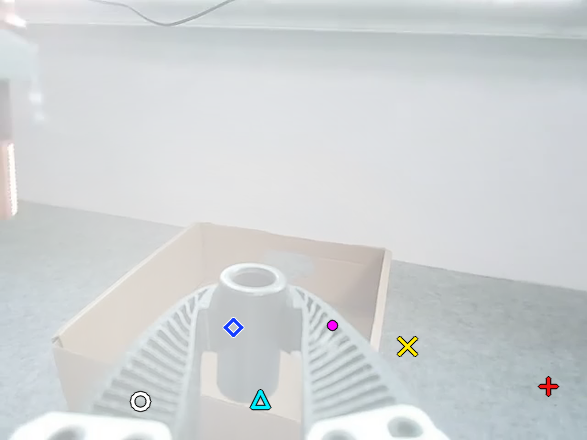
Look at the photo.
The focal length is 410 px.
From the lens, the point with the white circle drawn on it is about 3.1 inches away.
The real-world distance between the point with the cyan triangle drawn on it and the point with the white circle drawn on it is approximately 2.0 inches.
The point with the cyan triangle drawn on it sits 4.8 inches from the camera.
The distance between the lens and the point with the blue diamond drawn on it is 4.4 inches.
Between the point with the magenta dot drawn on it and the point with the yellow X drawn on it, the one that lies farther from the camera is the point with the yellow X drawn on it.
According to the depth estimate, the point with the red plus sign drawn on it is 12.4 inches from the camera.
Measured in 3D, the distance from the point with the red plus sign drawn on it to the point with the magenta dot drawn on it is 11.6 inches.
